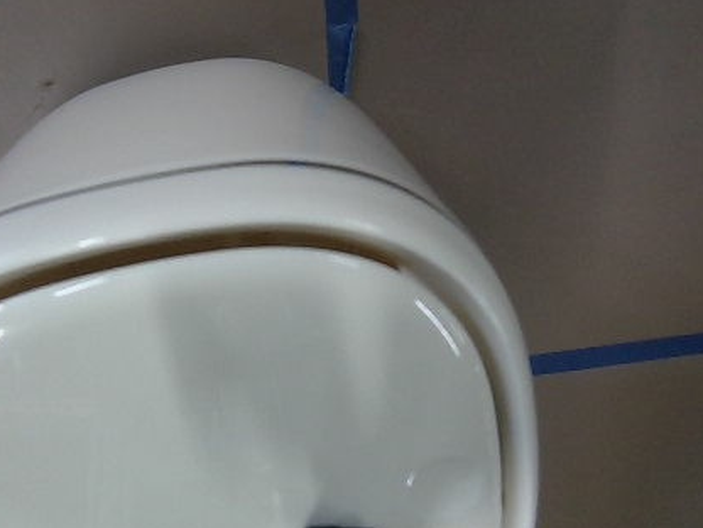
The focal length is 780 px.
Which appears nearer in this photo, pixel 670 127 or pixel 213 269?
pixel 213 269

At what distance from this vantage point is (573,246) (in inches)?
11.49

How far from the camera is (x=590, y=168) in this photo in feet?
0.914

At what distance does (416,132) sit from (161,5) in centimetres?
9.0

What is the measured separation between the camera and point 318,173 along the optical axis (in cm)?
13.0

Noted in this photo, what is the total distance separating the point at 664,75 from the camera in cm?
26.8

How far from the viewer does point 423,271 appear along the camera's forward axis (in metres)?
0.132

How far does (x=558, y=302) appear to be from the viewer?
30.2 centimetres

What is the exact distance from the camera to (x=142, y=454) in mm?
133

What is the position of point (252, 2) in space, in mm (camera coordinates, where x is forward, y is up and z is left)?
(235, 78, 30)

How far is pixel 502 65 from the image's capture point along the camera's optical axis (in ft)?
0.843

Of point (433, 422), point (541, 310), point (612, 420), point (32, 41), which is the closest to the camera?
point (433, 422)

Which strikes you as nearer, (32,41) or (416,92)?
(32,41)

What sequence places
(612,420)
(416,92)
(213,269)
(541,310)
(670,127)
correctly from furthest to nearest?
1. (612,420)
2. (541,310)
3. (670,127)
4. (416,92)
5. (213,269)

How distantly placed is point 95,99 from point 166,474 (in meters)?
0.116

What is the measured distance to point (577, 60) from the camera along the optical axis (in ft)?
0.854

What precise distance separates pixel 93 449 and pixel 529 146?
18.9cm

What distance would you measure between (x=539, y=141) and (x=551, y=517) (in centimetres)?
17.6

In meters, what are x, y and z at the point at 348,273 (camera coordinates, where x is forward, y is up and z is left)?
(0.125, -0.001, 0.000)

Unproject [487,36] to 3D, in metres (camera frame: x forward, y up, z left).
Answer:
(0.252, 0.071, -0.042)

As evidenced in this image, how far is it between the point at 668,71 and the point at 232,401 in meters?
0.203

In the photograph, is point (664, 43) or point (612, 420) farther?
point (612, 420)

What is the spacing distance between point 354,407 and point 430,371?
0.015 m
